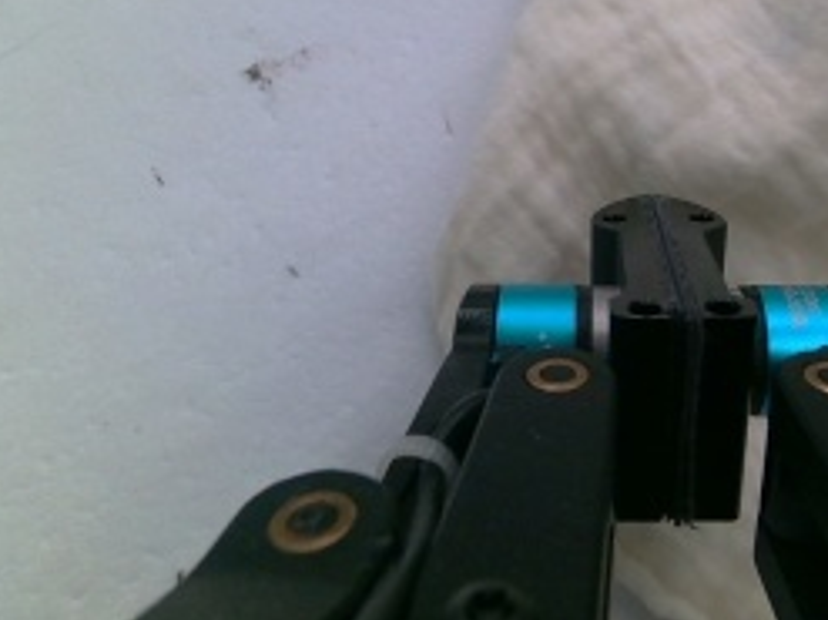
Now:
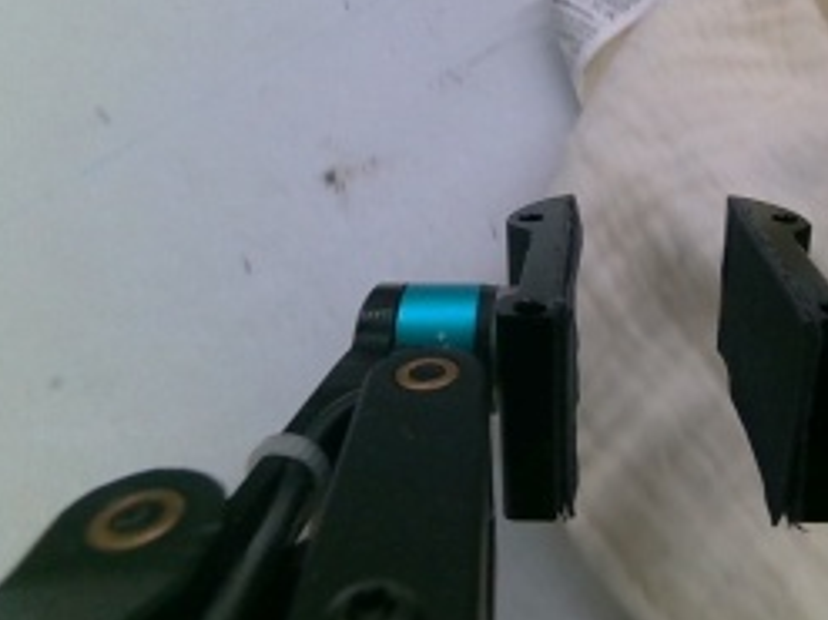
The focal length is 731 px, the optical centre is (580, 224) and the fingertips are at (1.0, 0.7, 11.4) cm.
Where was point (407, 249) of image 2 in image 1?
[346, 150]
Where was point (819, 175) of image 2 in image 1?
[814, 36]
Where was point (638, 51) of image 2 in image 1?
out of view
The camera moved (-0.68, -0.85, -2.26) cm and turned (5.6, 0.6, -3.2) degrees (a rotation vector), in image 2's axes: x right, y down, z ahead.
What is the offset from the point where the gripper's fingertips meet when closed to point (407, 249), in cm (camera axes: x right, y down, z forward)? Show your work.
In image 1: (346, 150)
Lens distortion: small
With the camera's turn undone = (346, 150) rotated by (-5.6, -0.6, 3.2) degrees = (341, 208)
Disparity in x = 341 - 407 = -66 px
Pixels from centre = 341 - 580 = -239 px
Depth = (focal length · move right - pixels from centre · move ahead) / disparity = (731 · (-0.68) - (-239) · (-2.26)) / (-66) = (-497.08 - 540.14) / (-66) = -1037.22 / (-66) = 15.7 cm
Right of the camera = (x - centre x) · depth / focal length = (407 - 580) · 15.7 / 731 = -3.7 cm
Down from the camera = (y - centre y) · depth / focal length = (249 - 224) · 15.7 / 731 = 0.5 cm
Offset = (right, down, depth) - fingertips = (-3.7, 0.5, 15.7) - (1.0, 0.7, 11.4) = (-4.7, -0.2, 4.3) cm
Between the fingers? no
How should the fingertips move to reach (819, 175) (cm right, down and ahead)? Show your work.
In image 1: (814, 36)
Lens distortion: small
With the camera's turn undone = (814, 36) rotated by (-5.6, -0.6, 3.2) degrees = (809, 124)
Disparity in y = 124 - 175 = -51 px
Pixels from centre = 124 - 224 = -100 px
Depth = (focal length · move down - pixels from centre · move ahead) / disparity = (731 · (-0.85) - (-100) · (-2.26)) / (-51) = (-621.35 - 226) / (-51) = -847.35 / (-51) = 16.6 cm
Right of the camera = (x - centre x) · depth / focal length = (819 - 580) · 16.6 / 731 = 5.4 cm
Down from the camera = (y - centre y) · depth / focal length = (175 - 224) · 16.6 / 731 = -1.1 cm
Offset = (right, down, depth) - fingertips = (5.4, -1.1, 16.6) - (1.0, 0.7, 11.4) = (4.4, -1.8, 5.2) cm
Between the fingers? no
